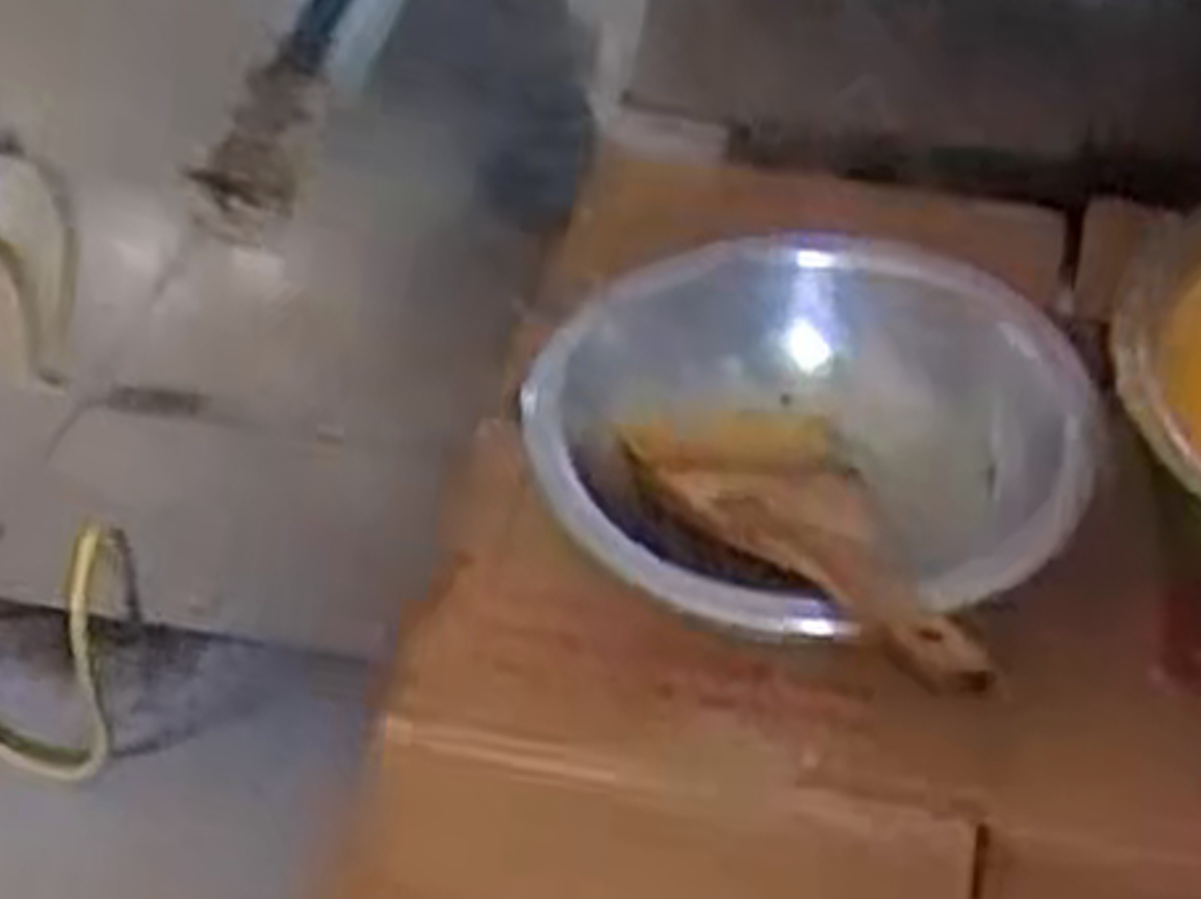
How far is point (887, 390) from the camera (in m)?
0.674
